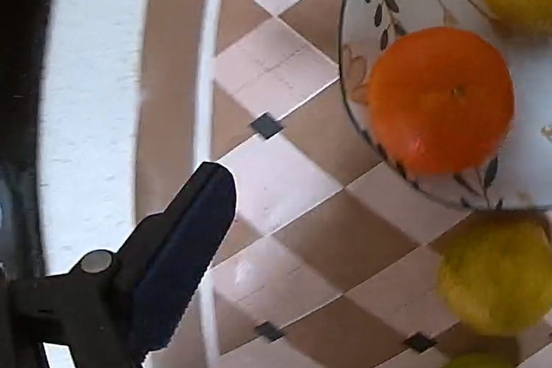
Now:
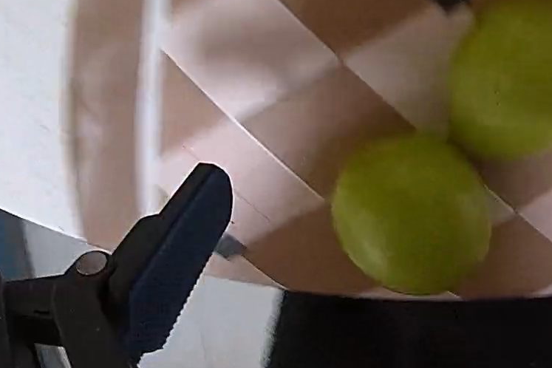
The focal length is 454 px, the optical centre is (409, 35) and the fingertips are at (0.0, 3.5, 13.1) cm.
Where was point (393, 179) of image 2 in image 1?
out of view
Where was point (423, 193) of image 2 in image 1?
out of view
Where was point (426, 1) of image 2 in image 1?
[403, 347]
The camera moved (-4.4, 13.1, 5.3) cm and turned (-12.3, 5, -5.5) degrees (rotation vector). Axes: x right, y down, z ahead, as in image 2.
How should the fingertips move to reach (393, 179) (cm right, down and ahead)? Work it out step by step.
In image 1: out of view, so can't triangulate
Estimated depth ~ 13.8 cm
Right of the camera = (x - centre x) * depth / focal length = (393 - 409) * 13.8 / 454 = -0.5 cm
Down from the camera = (y - centre y) * depth / focal length = (179 - 35) * 13.8 / 454 = 4.4 cm
From the fingertips = (right, down, depth) - fingertips = (-0.5, 4.4, 13.8) - (0.0, 3.5, 13.1) = (-0.5, 0.9, 0.7) cm
Between the fingers? maybe
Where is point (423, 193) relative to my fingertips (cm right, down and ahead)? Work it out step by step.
In image 1: out of view, so can't triangulate
Estimated depth ~ 13.6 cm
Right of the camera ~ 0.4 cm
Down from the camera ~ 4.9 cm
From the fingertips = (right, down, depth) - fingertips = (0.4, 4.9, 13.6) - (0.0, 3.5, 13.1) = (0.4, 1.4, 0.5) cm
Between the fingers? maybe
